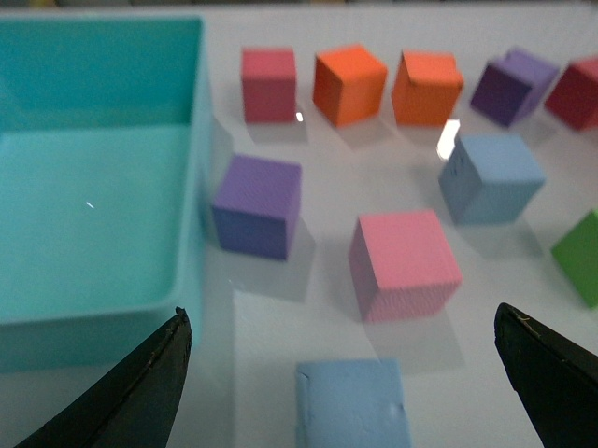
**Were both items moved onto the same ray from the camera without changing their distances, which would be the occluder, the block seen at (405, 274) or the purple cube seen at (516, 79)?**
the block

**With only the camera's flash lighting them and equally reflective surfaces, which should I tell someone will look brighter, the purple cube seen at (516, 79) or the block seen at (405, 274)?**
the block

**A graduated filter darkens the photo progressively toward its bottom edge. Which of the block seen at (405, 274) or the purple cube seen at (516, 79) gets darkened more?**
the block

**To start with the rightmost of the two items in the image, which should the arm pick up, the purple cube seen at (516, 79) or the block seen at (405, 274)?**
the purple cube

